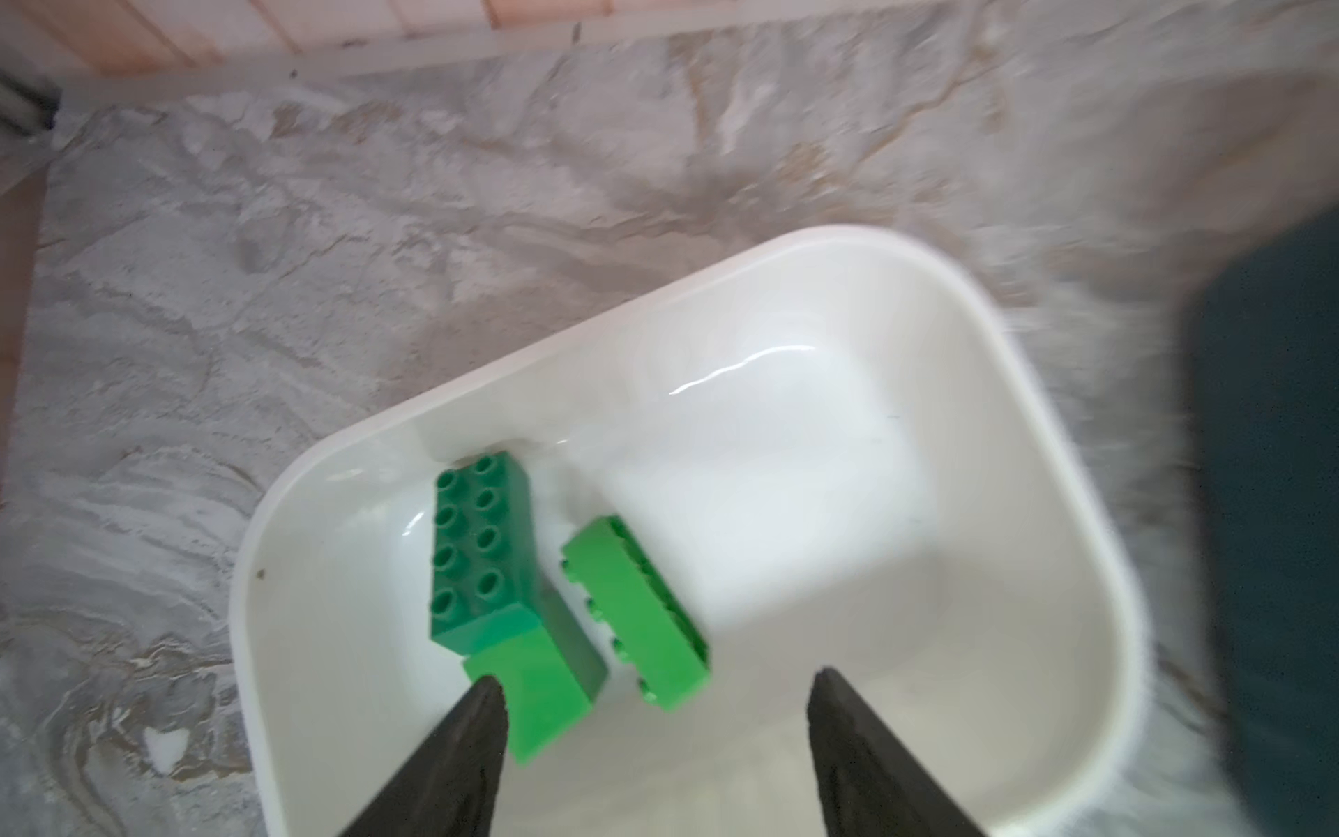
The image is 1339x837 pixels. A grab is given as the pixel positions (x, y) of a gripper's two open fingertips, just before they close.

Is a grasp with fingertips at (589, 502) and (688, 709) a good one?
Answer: Yes

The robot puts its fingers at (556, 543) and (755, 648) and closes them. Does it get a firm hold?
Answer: No

